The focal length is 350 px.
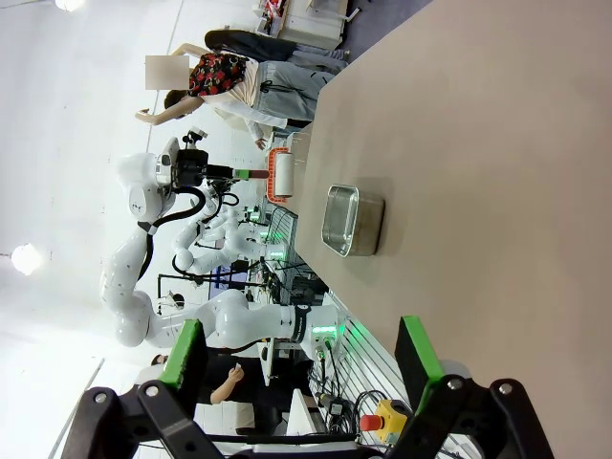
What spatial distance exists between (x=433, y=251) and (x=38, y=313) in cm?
546.9

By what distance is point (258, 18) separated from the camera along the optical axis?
416.1 cm

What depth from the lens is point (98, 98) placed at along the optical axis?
3792mm

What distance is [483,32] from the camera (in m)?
0.358

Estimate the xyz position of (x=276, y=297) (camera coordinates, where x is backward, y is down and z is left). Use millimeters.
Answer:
(-2283, 417, 201)

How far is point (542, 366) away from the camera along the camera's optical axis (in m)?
0.244

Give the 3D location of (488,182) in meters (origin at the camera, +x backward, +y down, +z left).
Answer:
(-0.353, -0.060, -0.204)

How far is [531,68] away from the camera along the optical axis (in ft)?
0.935

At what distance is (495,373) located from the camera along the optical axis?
0.978 feet

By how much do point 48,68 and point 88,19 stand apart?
887 millimetres

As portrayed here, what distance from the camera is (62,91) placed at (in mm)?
3614

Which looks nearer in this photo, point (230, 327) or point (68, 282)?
point (230, 327)

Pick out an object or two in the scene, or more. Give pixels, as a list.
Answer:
- pan (352,220)

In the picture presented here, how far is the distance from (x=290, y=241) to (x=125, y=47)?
380.6 cm

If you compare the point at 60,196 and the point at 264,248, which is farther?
the point at 60,196

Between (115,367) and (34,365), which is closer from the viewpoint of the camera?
(34,365)

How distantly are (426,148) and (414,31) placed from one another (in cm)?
25.1

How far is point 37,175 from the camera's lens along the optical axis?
3727 mm
